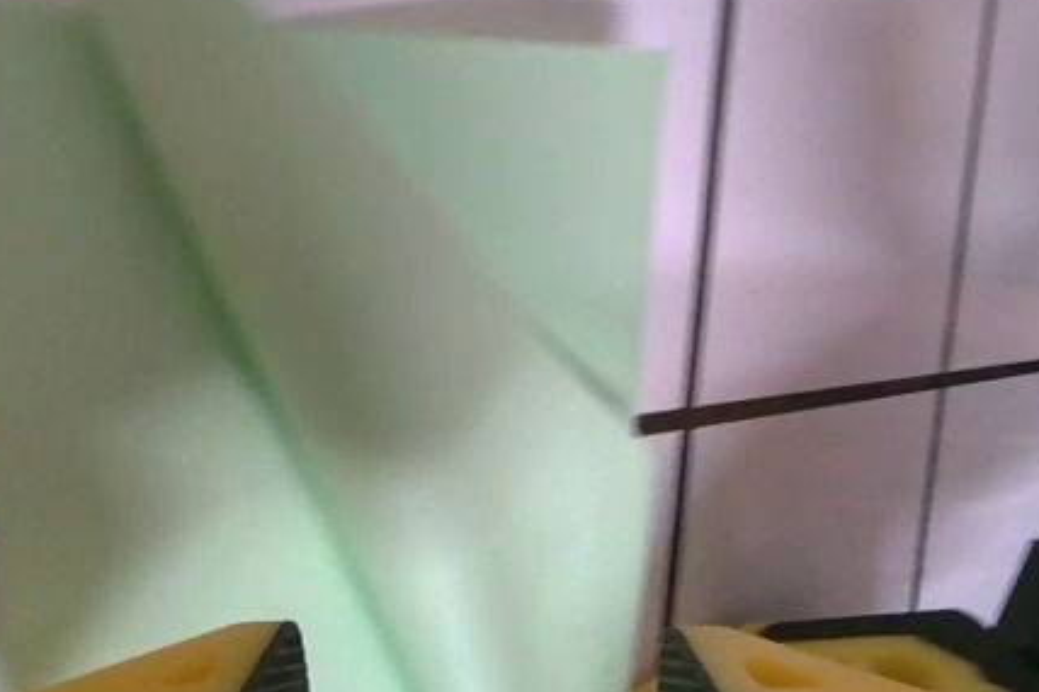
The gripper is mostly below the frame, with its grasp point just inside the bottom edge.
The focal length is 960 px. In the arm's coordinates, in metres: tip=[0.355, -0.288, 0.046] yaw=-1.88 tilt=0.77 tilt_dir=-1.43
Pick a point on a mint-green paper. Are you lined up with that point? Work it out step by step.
Mint-green paper: pixel (411, 481)
Going straight down, the gripper lands at: (288, 555)
Error right in the picture ≈ 0.019 m
Error up in the picture ≈ 0.006 m
Picture right, in the arm's axes = (cos(yaw), sin(yaw)) = (cos(-1.88), sin(-1.88)) = (-0.304, -0.953)
Picture up, in the arm's axes = (-sin(yaw), cos(yaw)) = (0.953, -0.304)
Move = error right · picture right + error up · picture up = 0.019 · (-0.304, -0.953) + 0.006 · (0.953, -0.304) = (0.000, -0.020) m
Goal = tip + move = (0.355, -0.288) + (0.000, -0.020) = (0.355, -0.308) m
Length of the move = √(0.000² + (-0.020)²) = 0.02000 m
Lined up (within 0.02 m)? 0.02000 ≥ 0.02, so no
